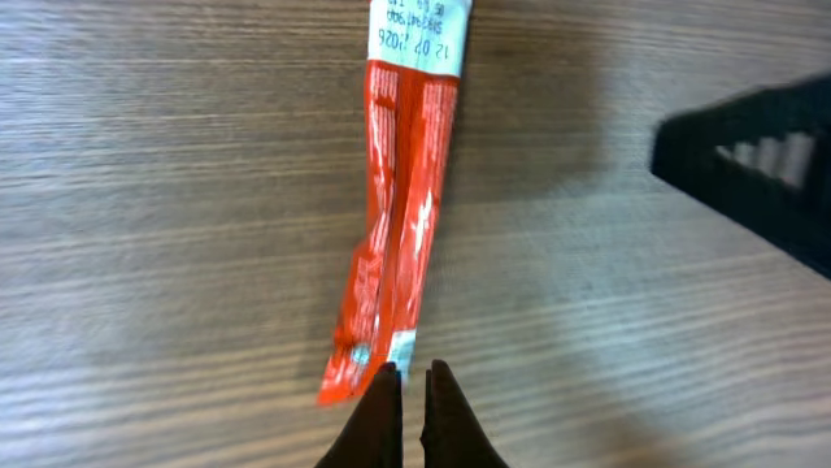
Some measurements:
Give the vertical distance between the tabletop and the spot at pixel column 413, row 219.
Its height is 0.017 m.
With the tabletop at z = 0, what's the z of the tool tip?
The drop is 0.062 m.
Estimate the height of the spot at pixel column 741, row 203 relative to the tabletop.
Its height is 0.064 m.
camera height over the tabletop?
It's 0.139 m up.
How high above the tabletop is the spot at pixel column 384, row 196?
Its height is 0.015 m.
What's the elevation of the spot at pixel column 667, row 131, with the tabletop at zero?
Its height is 0.045 m.
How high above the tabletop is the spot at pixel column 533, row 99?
It's 0.000 m up.
